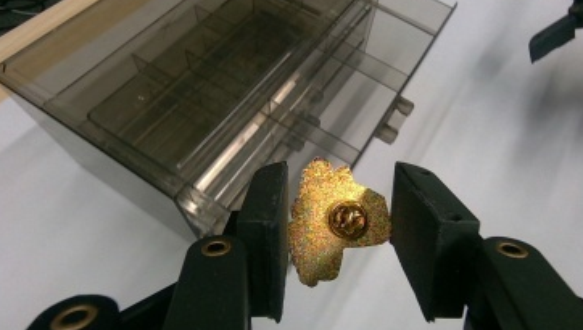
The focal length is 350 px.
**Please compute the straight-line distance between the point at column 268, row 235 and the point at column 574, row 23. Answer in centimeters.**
34.8 centimeters.

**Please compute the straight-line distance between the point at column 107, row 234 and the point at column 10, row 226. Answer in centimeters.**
6.7 centimeters.

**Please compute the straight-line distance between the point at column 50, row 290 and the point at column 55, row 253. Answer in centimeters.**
2.5 centimeters.

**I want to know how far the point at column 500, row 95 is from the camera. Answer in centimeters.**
34.0 centimeters.

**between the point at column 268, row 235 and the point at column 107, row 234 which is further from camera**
The point at column 107, row 234.

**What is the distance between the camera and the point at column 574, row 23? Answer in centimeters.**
28.1 centimeters.

